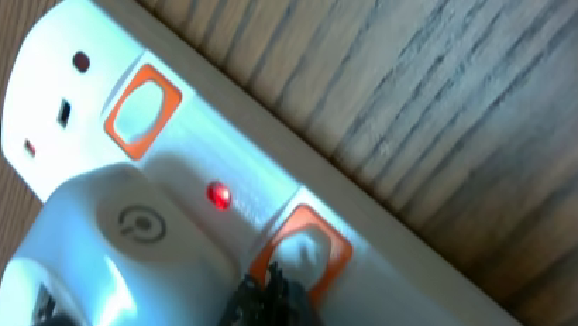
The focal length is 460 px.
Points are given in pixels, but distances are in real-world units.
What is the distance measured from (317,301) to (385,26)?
62 mm

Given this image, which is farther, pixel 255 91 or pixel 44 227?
pixel 255 91

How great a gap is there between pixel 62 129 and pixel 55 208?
0.154ft

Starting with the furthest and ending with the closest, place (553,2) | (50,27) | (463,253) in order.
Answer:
1. (50,27)
2. (463,253)
3. (553,2)

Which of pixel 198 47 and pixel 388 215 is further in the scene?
pixel 198 47

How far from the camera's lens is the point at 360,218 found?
0.335 ft

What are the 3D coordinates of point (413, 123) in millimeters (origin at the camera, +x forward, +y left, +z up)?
(104, -28, 9)

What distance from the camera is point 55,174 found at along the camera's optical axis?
0.135 m

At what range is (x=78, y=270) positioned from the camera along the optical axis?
0.273 feet

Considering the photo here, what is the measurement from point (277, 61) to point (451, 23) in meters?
0.044

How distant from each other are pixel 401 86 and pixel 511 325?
0.055 metres

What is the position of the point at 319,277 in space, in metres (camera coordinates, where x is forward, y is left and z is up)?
(0.099, -0.006, -0.024)

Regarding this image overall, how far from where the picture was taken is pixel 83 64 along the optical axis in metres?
0.121

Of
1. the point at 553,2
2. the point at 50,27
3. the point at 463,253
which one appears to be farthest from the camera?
the point at 50,27

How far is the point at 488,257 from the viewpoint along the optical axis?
0.336ft

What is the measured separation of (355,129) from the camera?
11.1 cm

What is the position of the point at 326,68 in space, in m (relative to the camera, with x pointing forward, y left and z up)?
(0.111, -0.009, 0.023)

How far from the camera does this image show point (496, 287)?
0.339ft

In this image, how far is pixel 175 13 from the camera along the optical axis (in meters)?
0.131

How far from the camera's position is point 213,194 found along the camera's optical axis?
108mm

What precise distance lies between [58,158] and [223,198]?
5.9cm

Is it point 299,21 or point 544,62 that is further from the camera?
point 299,21
